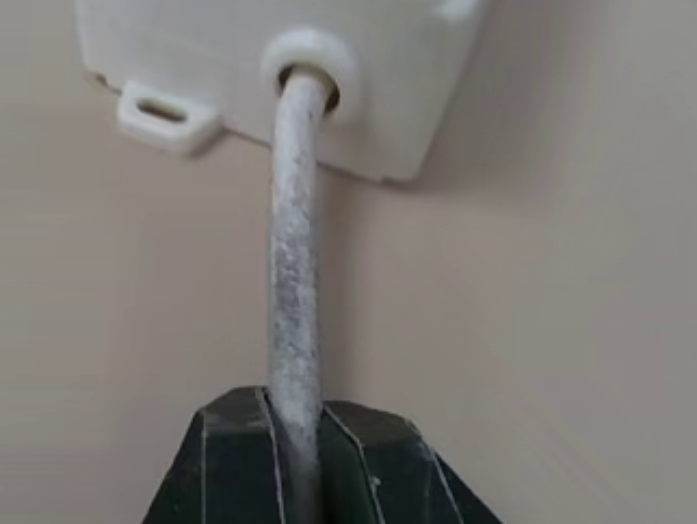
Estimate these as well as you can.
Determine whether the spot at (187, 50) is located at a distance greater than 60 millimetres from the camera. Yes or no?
yes
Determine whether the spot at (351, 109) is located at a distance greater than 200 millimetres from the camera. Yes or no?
no
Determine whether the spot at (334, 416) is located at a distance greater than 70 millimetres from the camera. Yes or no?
yes
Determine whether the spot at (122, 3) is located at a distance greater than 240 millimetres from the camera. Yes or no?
no
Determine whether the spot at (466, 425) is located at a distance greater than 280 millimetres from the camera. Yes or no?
no
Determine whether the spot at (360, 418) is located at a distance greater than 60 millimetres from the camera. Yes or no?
yes
